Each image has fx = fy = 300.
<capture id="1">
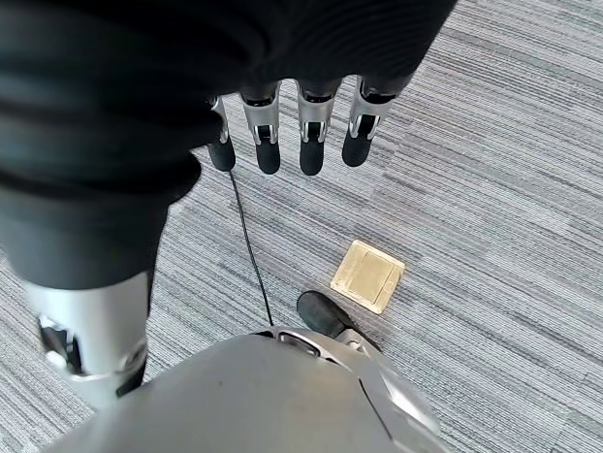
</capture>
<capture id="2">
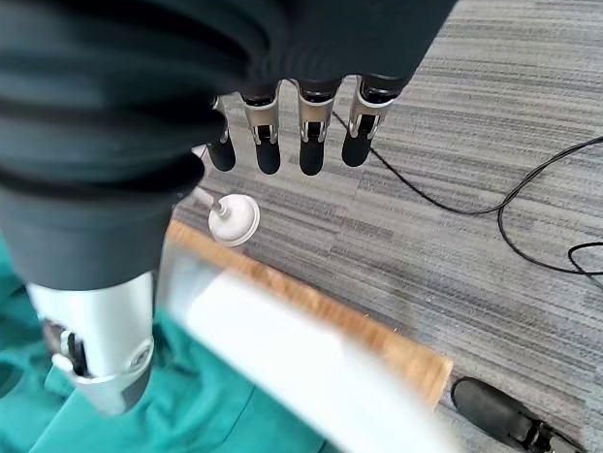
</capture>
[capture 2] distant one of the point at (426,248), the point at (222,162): the point at (426,248)
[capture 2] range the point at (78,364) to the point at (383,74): 12 centimeters
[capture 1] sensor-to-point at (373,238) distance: 58 centimeters
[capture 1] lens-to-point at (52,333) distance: 6 centimeters
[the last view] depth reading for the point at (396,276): 62 centimeters
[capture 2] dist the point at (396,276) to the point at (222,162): 52 centimeters
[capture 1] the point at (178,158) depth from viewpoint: 6 centimeters
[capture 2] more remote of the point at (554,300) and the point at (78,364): the point at (554,300)
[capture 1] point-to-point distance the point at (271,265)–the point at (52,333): 52 centimeters
